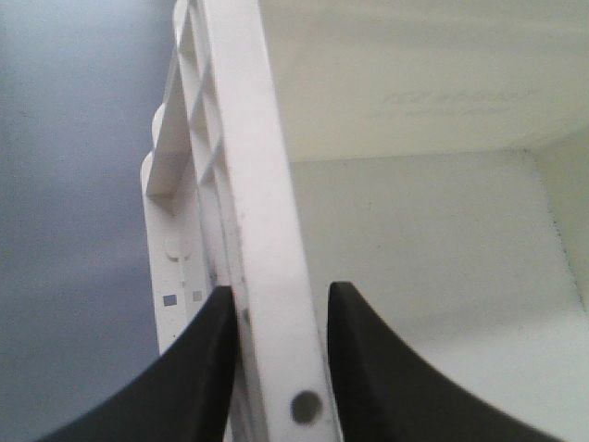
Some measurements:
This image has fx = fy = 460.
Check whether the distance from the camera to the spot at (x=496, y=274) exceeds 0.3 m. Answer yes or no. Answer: yes
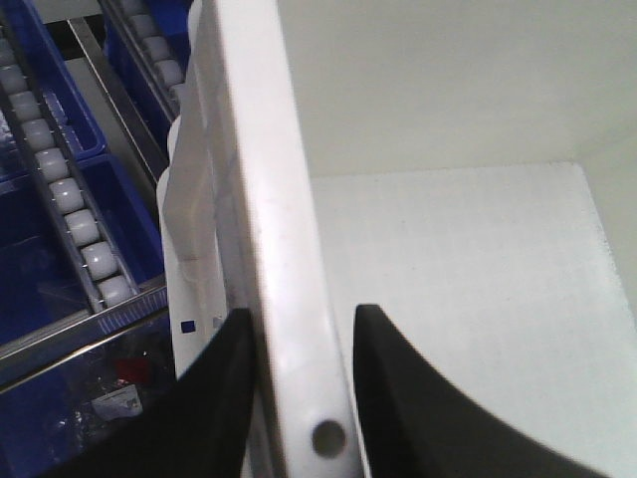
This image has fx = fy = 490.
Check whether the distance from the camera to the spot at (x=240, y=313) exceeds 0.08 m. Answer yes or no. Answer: yes
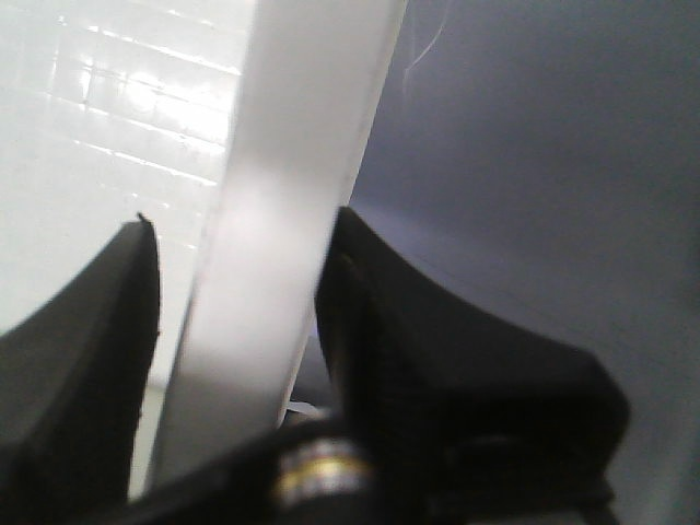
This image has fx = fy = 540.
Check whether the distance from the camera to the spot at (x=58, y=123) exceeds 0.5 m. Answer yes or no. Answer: no
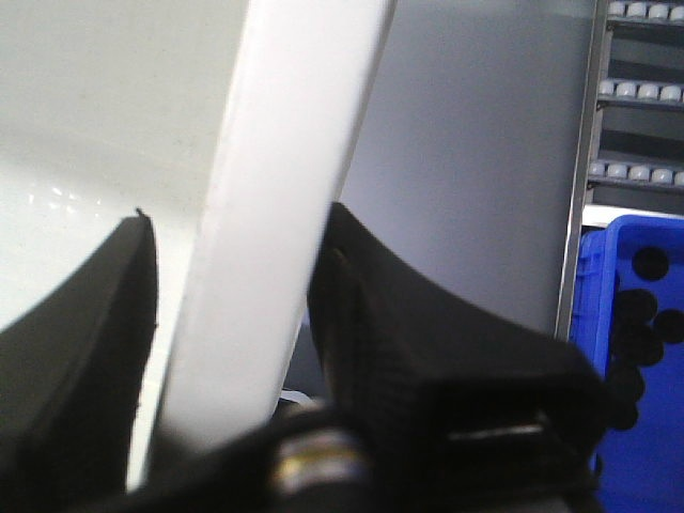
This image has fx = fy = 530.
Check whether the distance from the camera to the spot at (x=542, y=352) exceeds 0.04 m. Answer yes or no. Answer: yes
